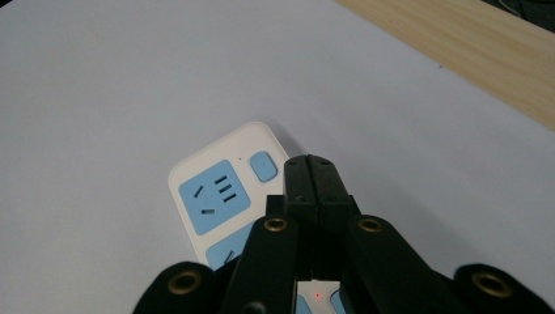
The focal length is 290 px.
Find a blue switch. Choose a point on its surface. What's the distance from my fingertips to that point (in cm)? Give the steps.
Where the fingertips would meet: pixel (299, 173), depth ~ 11.2 cm
Blue switch: pixel (265, 168), depth ~ 16.2 cm
Forward = object depth - fingertip depth = 16.2 - 11.2 = 5.0 cm
Right of the fingertips ~ -1.6 cm
Down from the fingertips ~ 0.0 cm
Distance = sqrt(forward**2 + right**2 + down**2) = sqrt(5.0**2 + (-1.6)**2 + 0.0**2) = 5.2 cm
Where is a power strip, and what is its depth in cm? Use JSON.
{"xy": [223, 181], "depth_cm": 16.4}
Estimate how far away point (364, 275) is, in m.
0.058
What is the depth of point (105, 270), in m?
0.186
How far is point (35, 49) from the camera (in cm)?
29.2
